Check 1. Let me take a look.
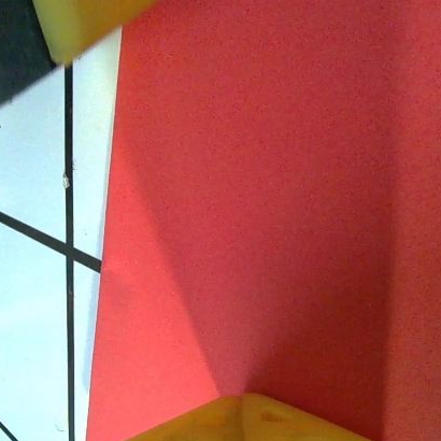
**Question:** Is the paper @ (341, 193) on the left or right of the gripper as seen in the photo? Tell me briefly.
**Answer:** Relative to my fingers, the paper @ (341, 193) is on my right.

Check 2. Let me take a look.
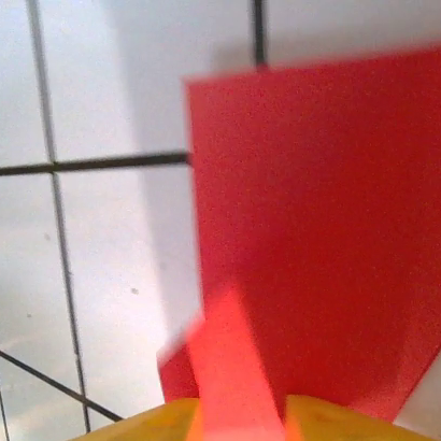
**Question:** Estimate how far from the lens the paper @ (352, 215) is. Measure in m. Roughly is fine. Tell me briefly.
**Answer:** The z-distance from the camera to the paper @ (352, 215) is 0.08 m.

